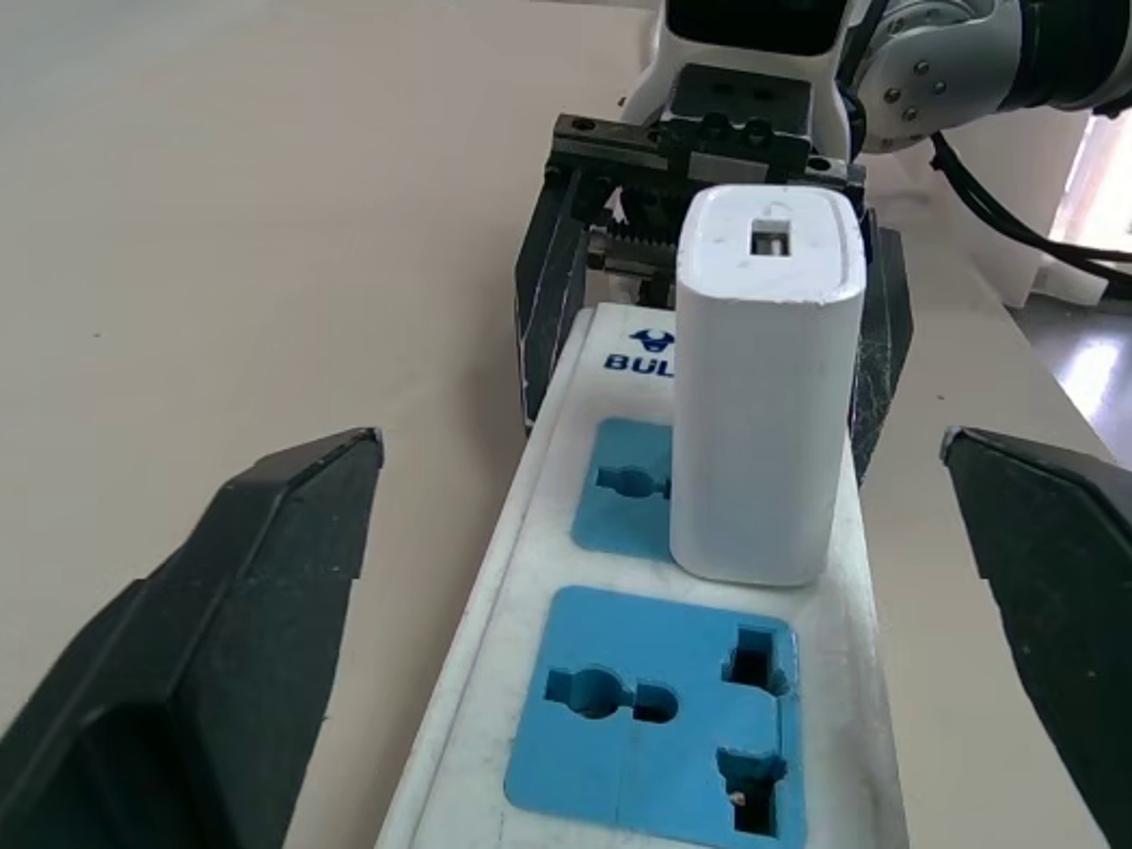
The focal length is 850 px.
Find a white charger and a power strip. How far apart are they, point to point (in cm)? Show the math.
White charger: pixel (770, 255), depth ≈ 10.3 cm
Power strip: pixel (612, 662), depth ≈ 10.6 cm
Gap in the image plane ≈ 5.4 cm
Depth gap = 10.6 − 10.3 = 0.3 cm
Straight-line distance = √(gap in the image plane² + depth gap²) = √(5.4² + 0.3²) = 5.4 cm
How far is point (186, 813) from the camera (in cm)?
6.4
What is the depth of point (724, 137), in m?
0.20
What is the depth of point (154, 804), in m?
0.06
